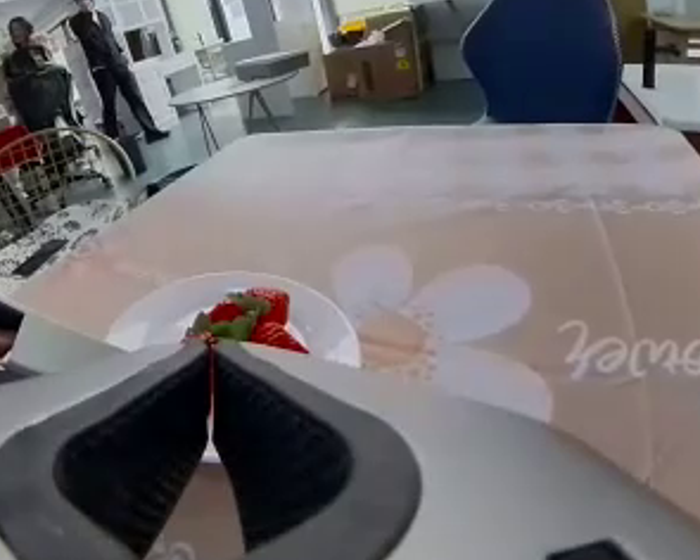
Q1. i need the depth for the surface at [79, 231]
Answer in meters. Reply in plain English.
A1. The distance from the camera to the surface at [79, 231] comes out to 0.733 metres.

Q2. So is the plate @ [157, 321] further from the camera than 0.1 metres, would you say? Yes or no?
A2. yes

